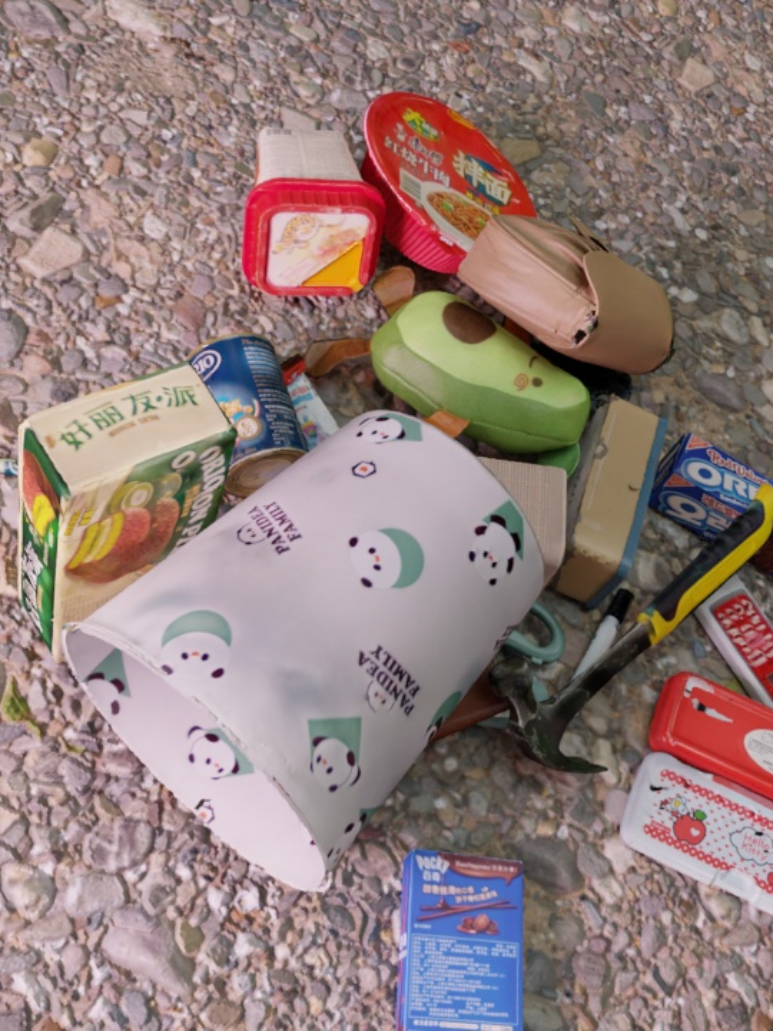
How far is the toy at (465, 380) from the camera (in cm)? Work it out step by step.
Edge pixels: (308, 349), (575, 459)
True span ≈ 24.4 cm
Apparent span = √((575 − 308)² + (459 − 349)²) = 289 px
Focal length ≈ 1310 px
Distance = focal length × true span / apparent span = 1310 × 24.4 / 289 = 110.6 cm
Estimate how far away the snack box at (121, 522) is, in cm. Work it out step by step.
Edge pixels: (59, 404), (57, 649)
True span ≈ 16.2 cm
Apparent span = √((59 − 57)² + (649 − 404)²) = 245 px
Distance = focal length × true span / apparent span = 1310 × 16.2 / 245 = 86.6 cm
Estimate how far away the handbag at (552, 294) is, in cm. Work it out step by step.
Edge pixels: (479, 233), (668, 357)
True span ≈ 19.2 cm
Apparent span = √((668 − 479)² + (357 − 233)²) = 226 px
Distance = focal length × true span / apparent span = 1310 × 19.2 / 226 = 111.3 cm
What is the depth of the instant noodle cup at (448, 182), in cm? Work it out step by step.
Edge pixels: (371, 100), (473, 244)
True span ≈ 16.1 cm
Apparent span = √((473 − 371)² + (244 − 100)²) = 176 px
Distance = focal length × true span / apparent span = 1310 × 16.1 / 176 = 119.8 cm
